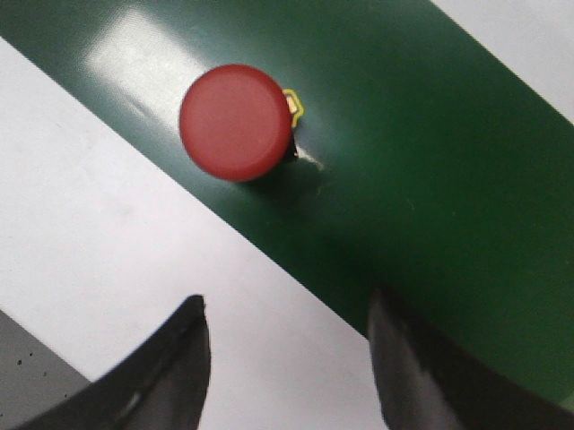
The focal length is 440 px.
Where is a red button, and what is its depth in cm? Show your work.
Position in the image: (234, 116)
Edge pixels: (235, 64), (235, 180)
Apparent span = 180 − 64 = 116 px
Real span ≈ 3.9 cm
Depth = focal length × real span ÷ apparent span = 440 × 3.9 ÷ 116 = 14.8 cm
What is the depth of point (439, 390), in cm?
6.9
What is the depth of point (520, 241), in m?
0.222
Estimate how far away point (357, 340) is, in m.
0.296
